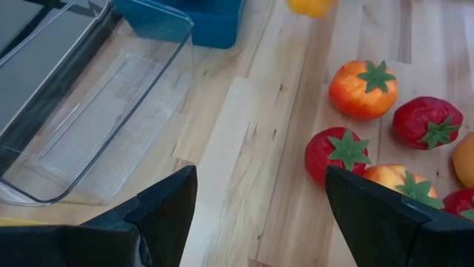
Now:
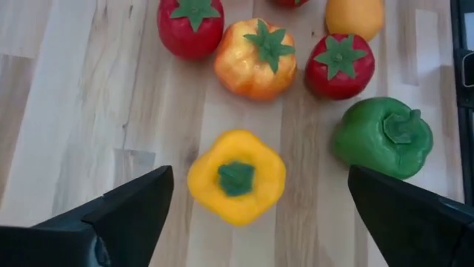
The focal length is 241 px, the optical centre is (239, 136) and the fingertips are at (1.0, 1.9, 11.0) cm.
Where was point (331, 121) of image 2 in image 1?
out of view
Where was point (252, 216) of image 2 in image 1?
out of view
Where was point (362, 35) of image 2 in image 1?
out of view
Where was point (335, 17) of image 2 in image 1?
[470, 167]
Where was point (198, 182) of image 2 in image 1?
out of view
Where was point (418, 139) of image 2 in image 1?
out of view
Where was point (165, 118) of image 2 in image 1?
[296, 236]
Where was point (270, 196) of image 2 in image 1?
out of view
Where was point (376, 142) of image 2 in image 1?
out of view
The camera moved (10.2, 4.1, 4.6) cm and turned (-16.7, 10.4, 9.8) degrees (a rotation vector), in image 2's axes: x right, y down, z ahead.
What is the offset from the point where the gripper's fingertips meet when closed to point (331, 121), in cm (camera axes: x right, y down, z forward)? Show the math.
Same point in image 1: out of view, so can't triangulate
Depth by eye ≈ 27.9 cm
Right of the camera = (x - centre x) × depth / focal length = (331 - 239) × 27.9 / 241 = 10.7 cm
Down from the camera = (y - centre y) × depth / focal length = (121 - 136) × 27.9 / 241 = -1.7 cm
From the fingertips = (right, down, depth) - fingertips = (10.7, -1.7, 27.9) - (1.0, 1.9, 11.0) = (9.7, -3.6, 16.9) cm
Between the fingers? no
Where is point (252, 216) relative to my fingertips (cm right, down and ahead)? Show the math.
Same point in image 1: out of view, so can't triangulate
Depth by eye ≈ 18.2 cm
Right of the camera = (x - centre x) × depth / focal length = (252 - 239) × 18.2 / 241 = 1.0 cm
Down from the camera = (y - centre y) × depth / focal length = (216 - 136) × 18.2 / 241 = 6.0 cm
From the fingertips = (right, down, depth) - fingertips = (1.0, 6.0, 18.2) - (1.0, 1.9, 11.0) = (0.0, 4.1, 7.2) cm
Between the fingers? no
